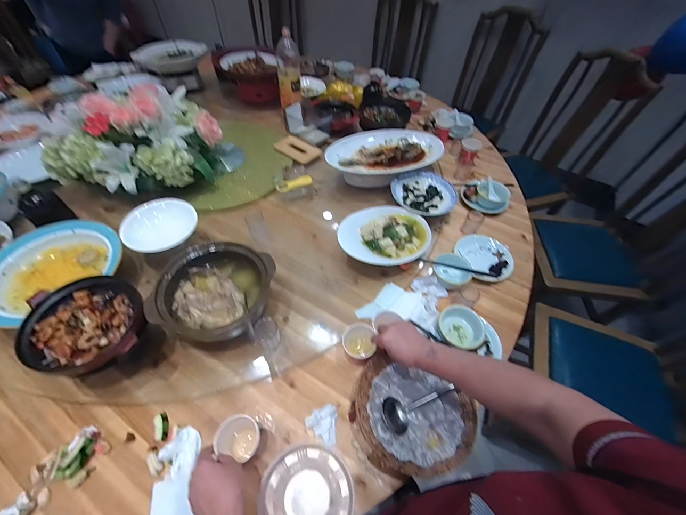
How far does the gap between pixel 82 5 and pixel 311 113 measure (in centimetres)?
138.9

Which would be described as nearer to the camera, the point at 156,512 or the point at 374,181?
the point at 156,512

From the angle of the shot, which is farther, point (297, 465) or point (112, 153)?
point (112, 153)

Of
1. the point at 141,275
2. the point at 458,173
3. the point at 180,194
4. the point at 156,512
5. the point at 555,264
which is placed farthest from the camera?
the point at 555,264

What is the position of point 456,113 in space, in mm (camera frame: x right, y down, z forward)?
(517, -653, 1349)

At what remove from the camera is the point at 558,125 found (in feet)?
5.098

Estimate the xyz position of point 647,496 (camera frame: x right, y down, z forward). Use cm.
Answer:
(22.2, 17.3, 21.6)

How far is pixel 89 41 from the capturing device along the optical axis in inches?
62.87

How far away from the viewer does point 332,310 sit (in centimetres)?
79.9

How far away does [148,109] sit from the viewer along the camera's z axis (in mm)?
934

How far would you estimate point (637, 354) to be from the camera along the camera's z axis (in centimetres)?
106.3

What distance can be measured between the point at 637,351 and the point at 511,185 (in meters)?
0.741

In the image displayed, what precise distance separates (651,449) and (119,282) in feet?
2.935

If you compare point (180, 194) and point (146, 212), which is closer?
point (146, 212)

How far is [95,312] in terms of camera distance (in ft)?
2.096

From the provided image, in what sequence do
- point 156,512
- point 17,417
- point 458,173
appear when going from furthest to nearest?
point 458,173 > point 17,417 > point 156,512

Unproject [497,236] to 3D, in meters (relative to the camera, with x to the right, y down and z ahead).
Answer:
(0.524, -0.069, 1.005)

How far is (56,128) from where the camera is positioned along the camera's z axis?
36.06 inches

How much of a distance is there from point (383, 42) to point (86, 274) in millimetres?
2248

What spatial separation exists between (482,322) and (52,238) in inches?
46.04

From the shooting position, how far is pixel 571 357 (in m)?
1.080

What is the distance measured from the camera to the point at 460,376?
0.482m

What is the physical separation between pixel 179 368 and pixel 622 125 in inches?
77.95
